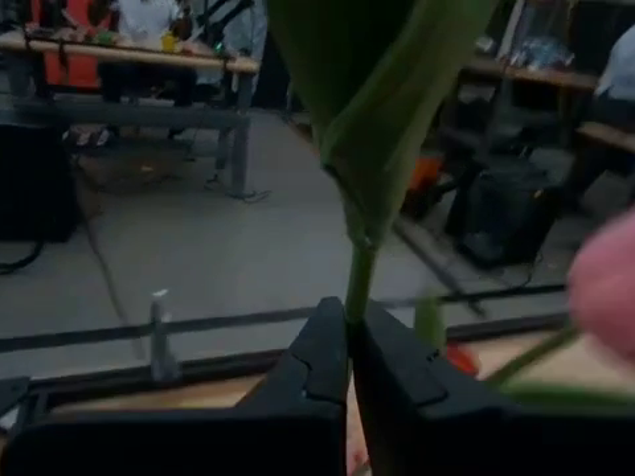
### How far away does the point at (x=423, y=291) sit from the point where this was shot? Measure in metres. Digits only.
2.16

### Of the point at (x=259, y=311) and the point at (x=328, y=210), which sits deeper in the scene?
point at (x=328, y=210)

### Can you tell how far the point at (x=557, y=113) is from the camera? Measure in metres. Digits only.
3.38

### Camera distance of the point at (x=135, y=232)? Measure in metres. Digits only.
2.20

